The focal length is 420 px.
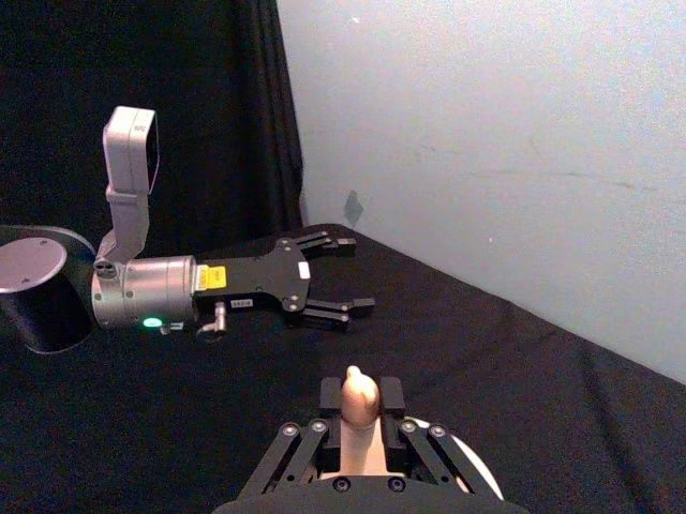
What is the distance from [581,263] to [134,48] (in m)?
0.836

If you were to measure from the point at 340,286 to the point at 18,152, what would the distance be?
636mm

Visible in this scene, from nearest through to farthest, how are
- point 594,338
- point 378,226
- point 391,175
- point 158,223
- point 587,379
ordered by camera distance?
point 587,379 < point 594,338 < point 391,175 < point 378,226 < point 158,223

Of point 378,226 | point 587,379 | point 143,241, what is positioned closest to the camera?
point 143,241

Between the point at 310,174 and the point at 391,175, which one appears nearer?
the point at 391,175

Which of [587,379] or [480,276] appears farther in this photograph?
[480,276]

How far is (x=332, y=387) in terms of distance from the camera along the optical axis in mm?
149

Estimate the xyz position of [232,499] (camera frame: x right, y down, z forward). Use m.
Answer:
(-0.080, 0.180, 0.310)

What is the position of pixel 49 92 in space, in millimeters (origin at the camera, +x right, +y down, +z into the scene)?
(-519, -295, 747)

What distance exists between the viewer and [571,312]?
0.479 meters

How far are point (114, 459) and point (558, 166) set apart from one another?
0.508 m

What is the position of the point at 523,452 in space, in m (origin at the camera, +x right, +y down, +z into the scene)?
(0.146, 0.156, 0.333)

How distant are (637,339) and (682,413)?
85mm

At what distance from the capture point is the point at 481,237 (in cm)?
56.5

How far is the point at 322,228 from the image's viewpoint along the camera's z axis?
0.878 meters

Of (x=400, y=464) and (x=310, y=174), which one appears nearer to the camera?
(x=400, y=464)

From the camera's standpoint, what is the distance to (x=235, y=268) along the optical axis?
365 mm

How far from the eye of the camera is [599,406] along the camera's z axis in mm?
370

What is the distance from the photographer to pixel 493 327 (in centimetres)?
49.5

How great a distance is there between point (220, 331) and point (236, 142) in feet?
2.318

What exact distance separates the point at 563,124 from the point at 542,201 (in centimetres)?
8.6

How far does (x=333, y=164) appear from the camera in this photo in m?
0.843

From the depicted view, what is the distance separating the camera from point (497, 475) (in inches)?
12.44
